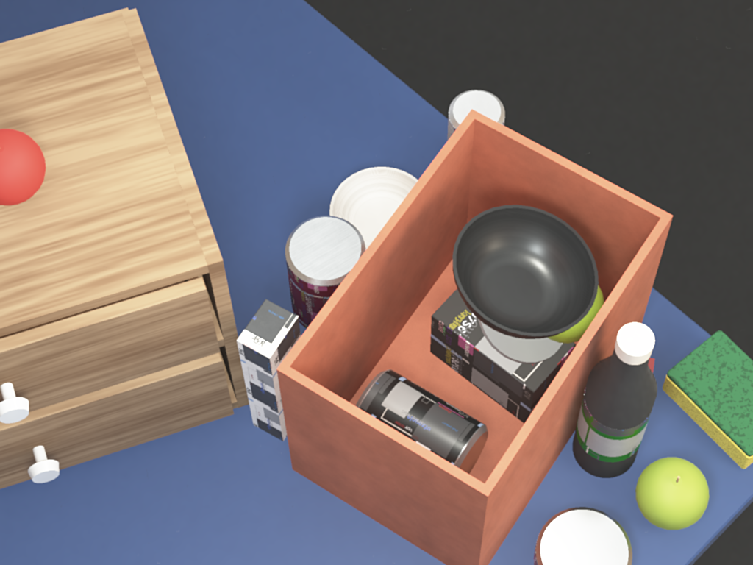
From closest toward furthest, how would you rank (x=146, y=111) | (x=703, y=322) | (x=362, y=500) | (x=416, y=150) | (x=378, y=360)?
(x=146, y=111), (x=362, y=500), (x=378, y=360), (x=416, y=150), (x=703, y=322)

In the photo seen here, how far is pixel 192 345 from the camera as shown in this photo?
4.562 feet

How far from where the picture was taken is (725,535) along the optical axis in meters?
2.206

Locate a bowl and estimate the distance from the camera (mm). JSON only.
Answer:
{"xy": [524, 271], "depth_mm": 1443}

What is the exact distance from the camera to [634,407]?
4.554 ft

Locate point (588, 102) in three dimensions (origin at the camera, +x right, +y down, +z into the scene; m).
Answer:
(0.326, -0.277, 2.534)

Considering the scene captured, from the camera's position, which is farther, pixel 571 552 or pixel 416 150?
pixel 416 150

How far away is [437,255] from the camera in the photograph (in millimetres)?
1569

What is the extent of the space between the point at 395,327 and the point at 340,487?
0.563ft

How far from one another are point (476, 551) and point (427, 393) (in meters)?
0.161

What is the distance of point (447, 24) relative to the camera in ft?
8.552

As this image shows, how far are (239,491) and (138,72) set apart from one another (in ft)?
1.302

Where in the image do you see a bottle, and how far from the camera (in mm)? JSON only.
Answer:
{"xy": [616, 405], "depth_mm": 1387}

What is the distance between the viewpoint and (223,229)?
1648mm

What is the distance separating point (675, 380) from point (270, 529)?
39.7 cm

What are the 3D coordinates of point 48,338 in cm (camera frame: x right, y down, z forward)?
(-25.8, 4.4, 129.8)

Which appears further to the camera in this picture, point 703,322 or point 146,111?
point 703,322

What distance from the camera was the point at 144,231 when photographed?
52.10 inches

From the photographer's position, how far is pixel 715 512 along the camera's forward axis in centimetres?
150.2
